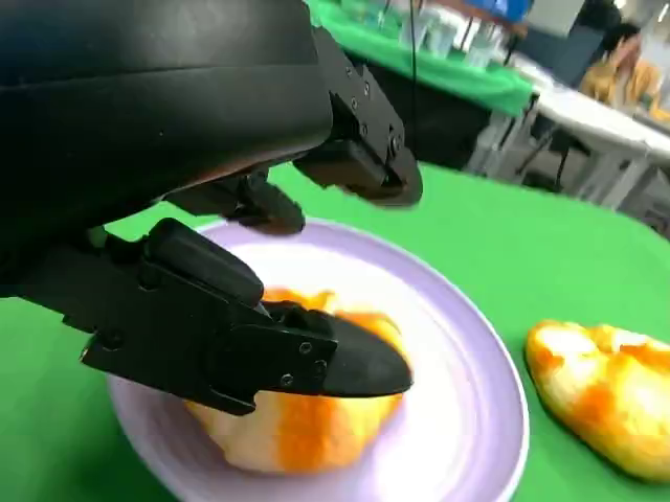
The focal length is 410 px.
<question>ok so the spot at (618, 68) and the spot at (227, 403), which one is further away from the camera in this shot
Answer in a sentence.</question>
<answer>It would be the spot at (618, 68).</answer>
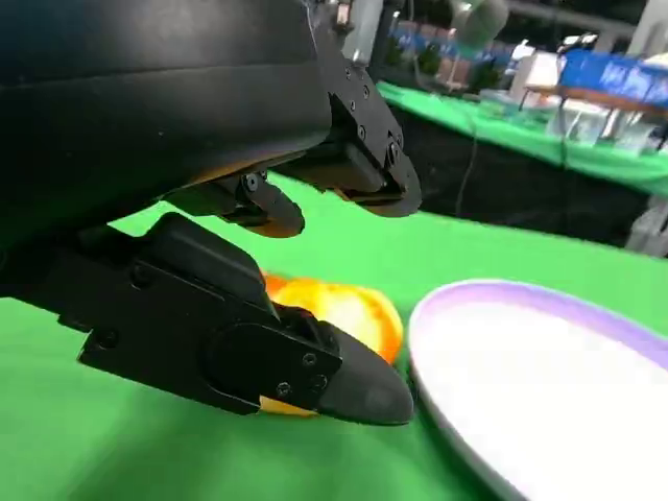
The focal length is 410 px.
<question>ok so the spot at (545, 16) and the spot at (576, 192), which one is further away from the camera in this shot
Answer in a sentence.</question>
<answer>It would be the spot at (545, 16).</answer>
